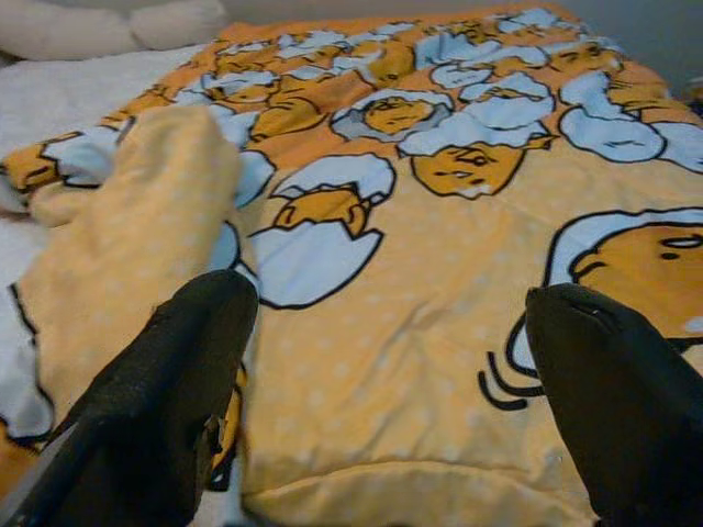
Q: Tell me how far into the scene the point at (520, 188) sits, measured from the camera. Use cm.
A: It's roughly 45 cm from the lens.
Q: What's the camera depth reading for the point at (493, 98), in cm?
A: The camera is 65 cm from the point at (493, 98).
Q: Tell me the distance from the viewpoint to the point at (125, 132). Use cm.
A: Close to 43 cm.
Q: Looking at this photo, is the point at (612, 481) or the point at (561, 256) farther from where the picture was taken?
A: The point at (561, 256) is deeper.
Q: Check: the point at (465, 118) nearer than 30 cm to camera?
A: Nope.
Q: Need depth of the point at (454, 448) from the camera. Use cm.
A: The depth is 27 cm.
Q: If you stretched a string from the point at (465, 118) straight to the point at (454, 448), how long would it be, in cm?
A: Straight line: 46 cm.
